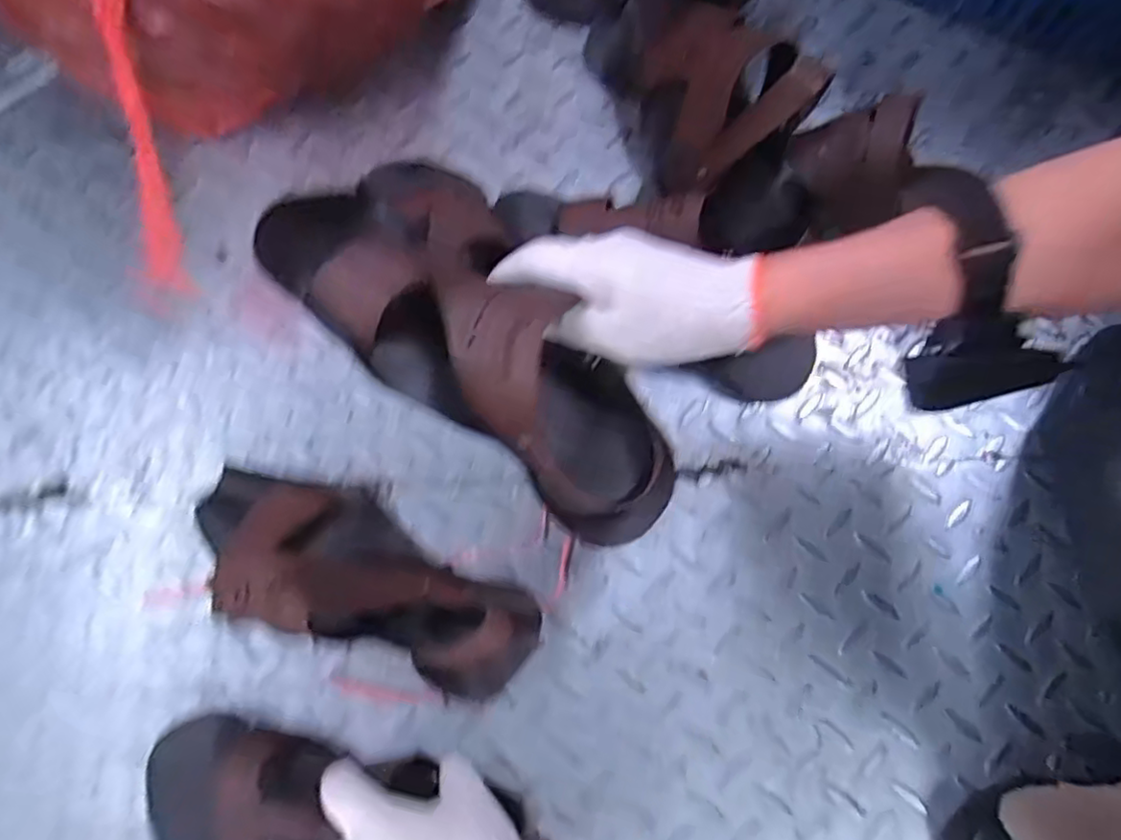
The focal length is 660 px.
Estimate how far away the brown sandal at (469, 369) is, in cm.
35.2
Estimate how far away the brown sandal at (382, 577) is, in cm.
43.9
